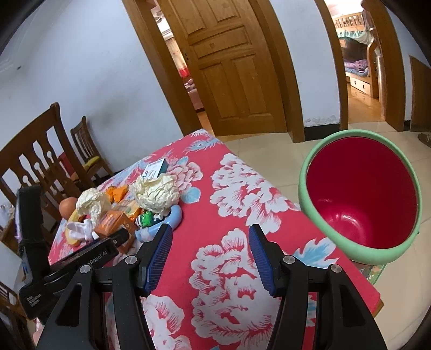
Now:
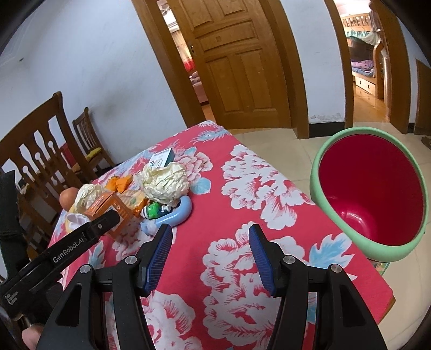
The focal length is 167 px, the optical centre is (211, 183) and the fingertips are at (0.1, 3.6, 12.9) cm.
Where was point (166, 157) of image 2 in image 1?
[159, 168]
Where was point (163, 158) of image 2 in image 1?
[156, 169]
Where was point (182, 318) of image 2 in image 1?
[172, 319]
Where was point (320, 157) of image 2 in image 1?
[308, 162]
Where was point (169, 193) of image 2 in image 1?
[160, 203]
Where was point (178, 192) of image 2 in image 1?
[169, 202]
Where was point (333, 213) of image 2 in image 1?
[319, 218]
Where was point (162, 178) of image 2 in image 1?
[154, 188]
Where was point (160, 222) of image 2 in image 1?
[152, 230]
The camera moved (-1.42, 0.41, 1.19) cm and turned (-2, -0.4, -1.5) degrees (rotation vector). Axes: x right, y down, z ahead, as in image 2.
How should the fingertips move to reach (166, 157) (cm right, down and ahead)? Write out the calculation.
Same point in image 1: (159, 168)
Lens distortion: small
Without the rotation = (159, 168) rotated by (2, 0.4, 1.5) degrees = (161, 161)
Disparity in x = 161 - 166 = -5 px, too small to triangulate
Estimated depth ≈ 31.8 cm
Right of the camera ≈ -8.9 cm
Down from the camera ≈ -5.2 cm
From the fingertips = (right, down, depth) - fingertips = (-8.9, -5.2, 31.8) - (0.1, 3.6, 12.9) = (-9.0, -8.8, 18.9) cm
Between the fingers? no
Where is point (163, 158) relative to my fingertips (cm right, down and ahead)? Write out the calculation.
Same point in image 1: (156, 169)
Lens distortion: small
Without the rotation = (156, 169) rotated by (2, 0.4, 1.5) degrees = (158, 162)
Disparity in x = 158 - 163 = -5 px, too small to triangulate
Estimated depth ≈ 31.7 cm
Right of the camera ≈ -9.4 cm
Down from the camera ≈ -5.0 cm
From the fingertips = (right, down, depth) - fingertips = (-9.4, -5.0, 31.7) - (0.1, 3.6, 12.9) = (-9.5, -8.6, 18.8) cm
Between the fingers? no
